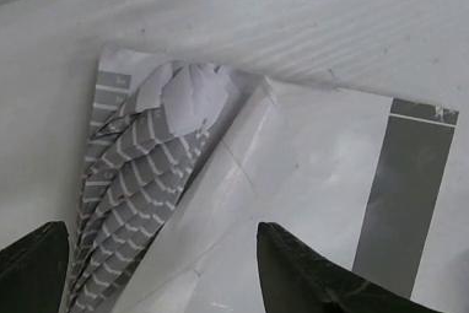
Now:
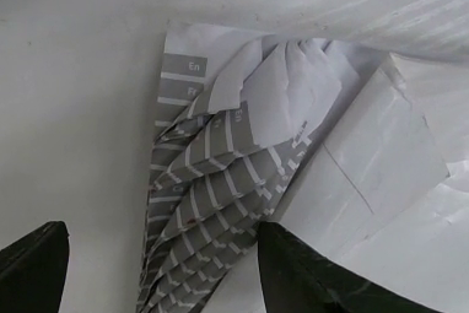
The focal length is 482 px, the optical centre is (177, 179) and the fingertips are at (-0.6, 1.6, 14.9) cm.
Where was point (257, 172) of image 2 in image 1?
[172, 155]
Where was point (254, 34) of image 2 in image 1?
[166, 59]
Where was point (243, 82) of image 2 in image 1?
[161, 90]
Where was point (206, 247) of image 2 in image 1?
[133, 218]
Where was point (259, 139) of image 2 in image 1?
[174, 129]
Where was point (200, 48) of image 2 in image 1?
[126, 67]
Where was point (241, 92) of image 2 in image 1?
[160, 96]
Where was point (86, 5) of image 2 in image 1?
[34, 33]
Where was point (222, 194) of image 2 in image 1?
[146, 173]
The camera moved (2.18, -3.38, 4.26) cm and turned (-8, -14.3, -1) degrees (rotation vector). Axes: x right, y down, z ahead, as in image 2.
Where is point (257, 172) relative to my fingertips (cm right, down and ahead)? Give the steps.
Match in image 1: (172, 155)
Lens distortion: small
Without the rotation = (172, 155) rotated by (8, 14.3, 1) degrees = (297, 86)
Disparity in y = 86 - 172 = -86 px
Pixels from centre = 86 - 179 = -93 px
Depth = (focal length * move down - pixels from centre * move ahead) / disparity = (482 * (-3.38) - (-93) * 4.26) / (-86) = (-1629.16 - (-396.18)) / (-86) = -1232.98 / (-86) = 14.3 cm
Right of the camera = (x - centre x) * depth / focal length = (257 - 177) * 14.3 / 482 = 2.4 cm
Down from the camera = (y - centre y) * depth / focal length = (172 - 179) * 14.3 / 482 = -0.2 cm
Offset = (right, down, depth) - fingertips = (2.4, -0.2, 14.3) - (-0.6, 1.6, 14.9) = (3.0, -1.8, -0.6) cm
Between the fingers? maybe
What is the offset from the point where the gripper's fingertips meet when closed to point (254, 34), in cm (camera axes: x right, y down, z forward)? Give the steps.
Match in image 1: (166, 59)
Lens distortion: small
Without the rotation = (166, 59) rotated by (8, 14.3, 1) degrees = (294, -19)
Disparity in y = -19 - 34 = -53 px
Pixels from centre = -19 - 179 = -198 px
Depth = (focal length * move down - pixels from centre * move ahead) / disparity = (482 * (-3.38) - (-198) * 4.26) / (-53) = (-1629.16 - (-843.48)) / (-53) = -785.68 / (-53) = 14.8 cm
Right of the camera = (x - centre x) * depth / focal length = (254 - 177) * 14.8 / 482 = 2.4 cm
Down from the camera = (y - centre y) * depth / focal length = (34 - 179) * 14.8 / 482 = -4.5 cm
Offset = (right, down, depth) - fingertips = (2.4, -4.5, 14.8) - (-0.6, 1.6, 14.9) = (3.0, -6.1, -0.1) cm
Between the fingers? no
